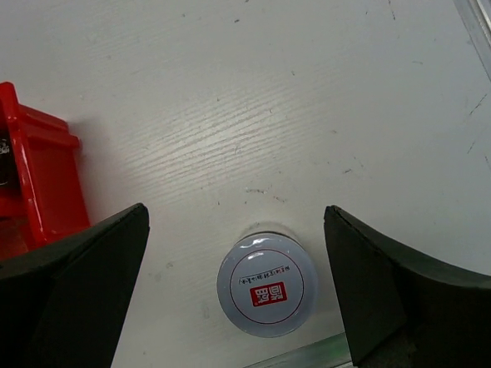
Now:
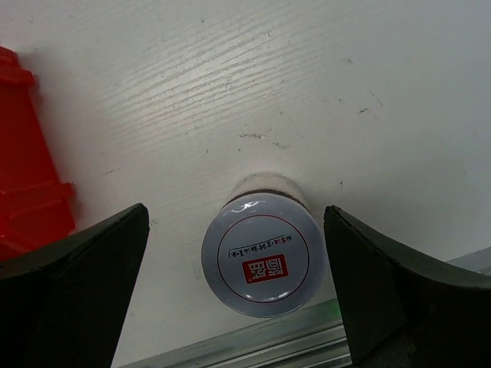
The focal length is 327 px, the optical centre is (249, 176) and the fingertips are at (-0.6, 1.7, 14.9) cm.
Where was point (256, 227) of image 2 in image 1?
[261, 259]
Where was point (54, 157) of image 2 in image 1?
[88, 207]
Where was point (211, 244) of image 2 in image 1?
[225, 273]
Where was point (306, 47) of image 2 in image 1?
[300, 121]
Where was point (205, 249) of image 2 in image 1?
[221, 277]
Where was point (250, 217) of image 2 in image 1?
[257, 251]
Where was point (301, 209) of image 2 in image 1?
[297, 246]
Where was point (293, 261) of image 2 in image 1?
[291, 288]
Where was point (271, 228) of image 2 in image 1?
[273, 260]
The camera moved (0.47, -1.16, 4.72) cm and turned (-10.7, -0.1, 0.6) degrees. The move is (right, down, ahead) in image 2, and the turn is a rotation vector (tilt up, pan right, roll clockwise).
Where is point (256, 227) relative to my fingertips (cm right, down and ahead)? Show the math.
Match in image 1: (261, 259)
Lens distortion: small
Without the rotation = (261, 259) rotated by (10.7, 0.1, -0.6) degrees = (262, 196)
Disparity in y = 196 - 227 = -31 px
Pixels from centre = 196 - 176 = 20 px
Depth = (focal length * move down - pixels from centre * move ahead) / disparity = (327 * (-1.16) - 20 * 4.72) / (-31) = (-379.32 - 94.4) / (-31) = -473.72 / (-31) = 15.3 cm
Right of the camera = (x - centre x) * depth / focal length = (256 - 249) * 15.3 / 327 = 0.3 cm
Down from the camera = (y - centre y) * depth / focal length = (227 - 176) * 15.3 / 327 = 2.4 cm
Offset = (right, down, depth) - fingertips = (0.3, 2.4, 15.3) - (-0.6, 1.7, 14.9) = (0.9, 0.7, 0.4) cm
Between the fingers? yes
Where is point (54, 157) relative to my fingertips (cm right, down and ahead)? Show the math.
Match in image 1: (88, 207)
Lens distortion: small
Without the rotation = (88, 207) rotated by (10.7, 0.1, -0.6) degrees = (89, 147)
Disparity in x = 89 - 54 = 35 px
Pixels from centre = 89 - 249 = -160 px
Depth = (focal length * move right - pixels from centre * move ahead) / disparity = (327 * 0.47 - (-160) * 4.72) / 35 = (153.69 - (-755.2)) / 35 = 908.89 / 35 = 26.0 cm
Right of the camera ≈ -15.7 cm
Down from the camera ≈ -1.5 cm
Offset = (right, down, depth) - fingertips = (-15.7, -1.5, 26.0) - (-0.6, 1.7, 14.9) = (-15.1, -3.2, 11.1) cm
Between the fingers? no
